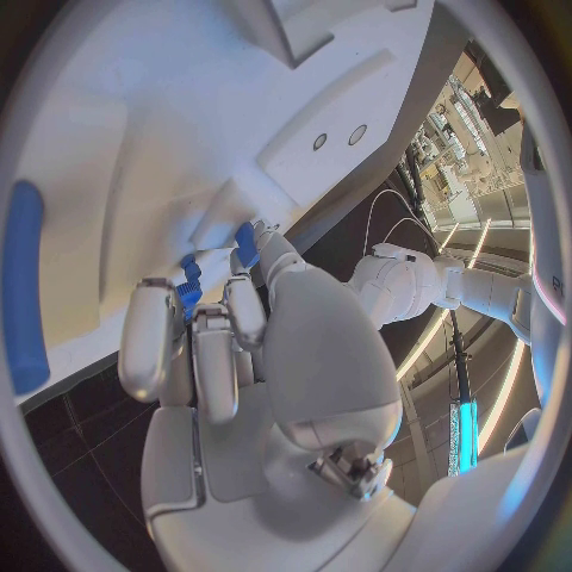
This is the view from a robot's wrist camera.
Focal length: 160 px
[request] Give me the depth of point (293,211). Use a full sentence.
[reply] From where the picture was taken, point (293,211) is about 0.197m away.
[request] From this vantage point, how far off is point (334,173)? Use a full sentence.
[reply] The distance between the camera and point (334,173) comes out to 0.166m.
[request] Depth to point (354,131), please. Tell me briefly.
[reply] By my estimate, point (354,131) is 0.107m from the camera.
